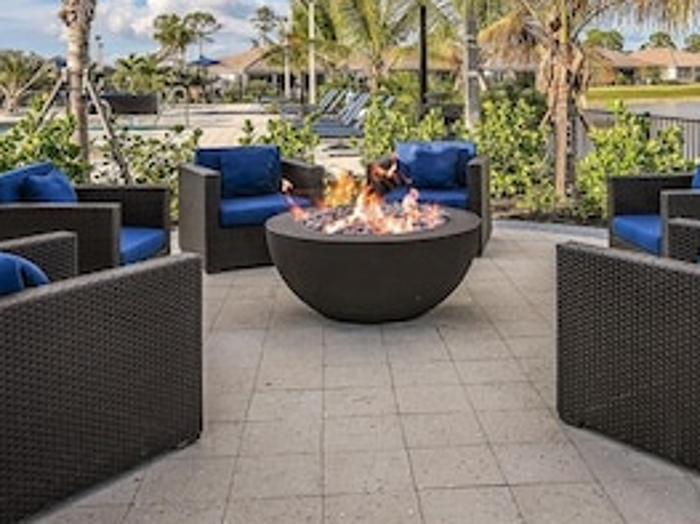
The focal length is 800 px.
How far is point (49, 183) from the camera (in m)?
4.734
